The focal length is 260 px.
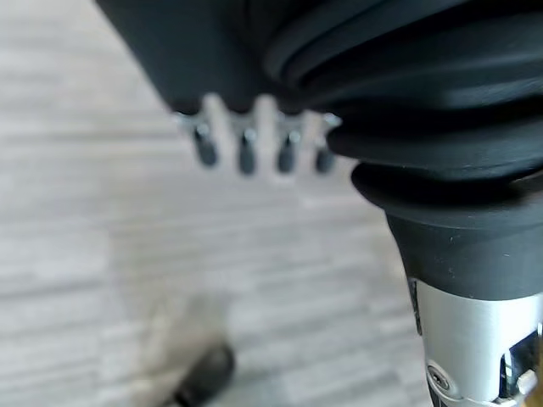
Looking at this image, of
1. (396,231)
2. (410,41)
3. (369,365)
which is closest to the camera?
(410,41)

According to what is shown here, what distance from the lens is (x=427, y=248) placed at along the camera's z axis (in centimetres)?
9.9

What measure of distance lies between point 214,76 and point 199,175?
543 millimetres

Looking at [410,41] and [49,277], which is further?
[49,277]

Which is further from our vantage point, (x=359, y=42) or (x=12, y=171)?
(x=12, y=171)

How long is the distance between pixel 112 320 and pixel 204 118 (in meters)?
0.469

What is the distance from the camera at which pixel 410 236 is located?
0.336ft

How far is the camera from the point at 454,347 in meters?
0.113

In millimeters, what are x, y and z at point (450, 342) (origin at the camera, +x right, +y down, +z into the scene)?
(73, 52, 113)

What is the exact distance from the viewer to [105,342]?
44.3 centimetres

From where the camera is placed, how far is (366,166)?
100 millimetres

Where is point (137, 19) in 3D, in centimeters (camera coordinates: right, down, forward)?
(-5.4, -7.6, 10.1)

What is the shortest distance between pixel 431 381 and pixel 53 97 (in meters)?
0.863

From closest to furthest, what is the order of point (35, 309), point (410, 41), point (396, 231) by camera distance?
point (410, 41) < point (396, 231) < point (35, 309)

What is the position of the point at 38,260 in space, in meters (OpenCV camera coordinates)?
(-0.424, 0.075, 0.472)

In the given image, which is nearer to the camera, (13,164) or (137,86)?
(13,164)

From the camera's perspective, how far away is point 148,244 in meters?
0.526

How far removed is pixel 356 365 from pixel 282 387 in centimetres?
15.1

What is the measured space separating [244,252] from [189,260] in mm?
111

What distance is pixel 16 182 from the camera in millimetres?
523

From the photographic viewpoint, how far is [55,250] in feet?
1.594

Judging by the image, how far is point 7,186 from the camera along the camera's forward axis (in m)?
0.516

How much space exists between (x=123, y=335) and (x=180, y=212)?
0.248 metres
